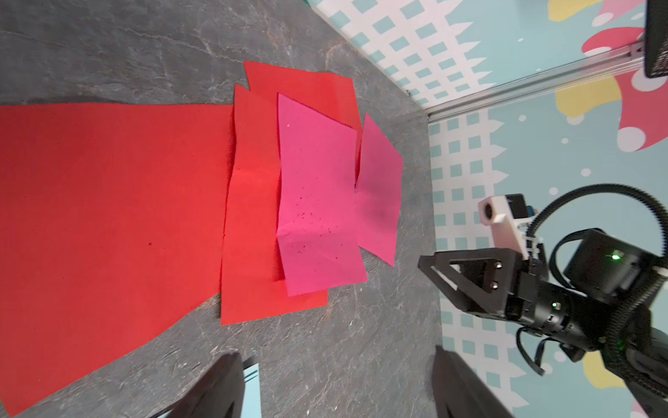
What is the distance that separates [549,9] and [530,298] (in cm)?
44.5

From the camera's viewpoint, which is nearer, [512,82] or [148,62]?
[148,62]

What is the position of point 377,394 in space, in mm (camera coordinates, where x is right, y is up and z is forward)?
(64, -260, 426)

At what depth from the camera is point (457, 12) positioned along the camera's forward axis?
45.9cm

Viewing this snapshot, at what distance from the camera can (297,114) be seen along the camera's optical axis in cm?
34.1

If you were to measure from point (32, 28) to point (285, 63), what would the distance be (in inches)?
8.41

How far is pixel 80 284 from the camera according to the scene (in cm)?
17.3

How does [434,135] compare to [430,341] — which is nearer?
[430,341]

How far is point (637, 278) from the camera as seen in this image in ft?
0.92

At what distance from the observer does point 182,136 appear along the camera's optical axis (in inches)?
9.13

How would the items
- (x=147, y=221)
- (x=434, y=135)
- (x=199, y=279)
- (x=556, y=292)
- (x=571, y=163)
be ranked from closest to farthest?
(x=147, y=221)
(x=199, y=279)
(x=556, y=292)
(x=571, y=163)
(x=434, y=135)

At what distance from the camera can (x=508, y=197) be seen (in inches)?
14.37

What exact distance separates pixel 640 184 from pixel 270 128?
2.295 feet

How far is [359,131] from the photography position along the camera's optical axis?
1.492 ft

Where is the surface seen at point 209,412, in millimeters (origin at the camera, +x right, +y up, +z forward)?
(-32, -49, 73)

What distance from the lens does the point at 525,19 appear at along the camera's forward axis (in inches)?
18.87

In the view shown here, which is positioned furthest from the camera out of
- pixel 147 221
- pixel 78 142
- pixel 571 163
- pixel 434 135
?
pixel 434 135

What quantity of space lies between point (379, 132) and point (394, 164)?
2.82 inches

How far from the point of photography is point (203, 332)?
0.23 meters

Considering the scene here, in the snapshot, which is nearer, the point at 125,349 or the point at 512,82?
the point at 125,349

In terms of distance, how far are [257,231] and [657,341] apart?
40.6 centimetres

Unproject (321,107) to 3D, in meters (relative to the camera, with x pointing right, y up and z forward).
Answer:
(-0.017, 0.126, 0.378)

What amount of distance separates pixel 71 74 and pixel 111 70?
2.4 centimetres
